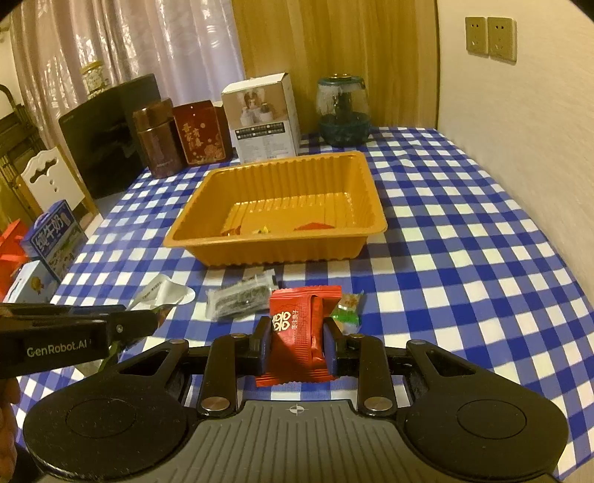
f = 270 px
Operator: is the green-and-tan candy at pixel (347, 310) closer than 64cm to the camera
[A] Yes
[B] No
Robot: A
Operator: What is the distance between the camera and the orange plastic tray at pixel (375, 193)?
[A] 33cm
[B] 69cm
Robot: A
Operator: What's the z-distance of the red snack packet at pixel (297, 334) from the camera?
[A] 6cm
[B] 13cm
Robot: B
